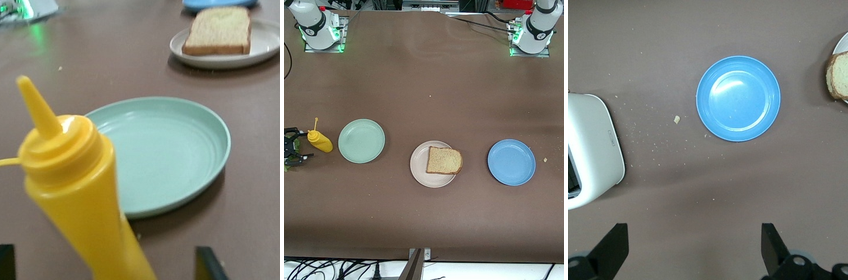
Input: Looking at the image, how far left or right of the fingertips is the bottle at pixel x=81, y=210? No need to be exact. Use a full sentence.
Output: The sideways correction needed to align the end effector with the bottle at pixel x=81, y=210 is 1 centimeter left.
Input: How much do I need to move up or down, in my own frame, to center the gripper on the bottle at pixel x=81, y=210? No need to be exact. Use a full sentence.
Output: Looking through the wrist camera, the vertical separation between the gripper's forward line and the bottle at pixel x=81, y=210 is 3 centimeters up.
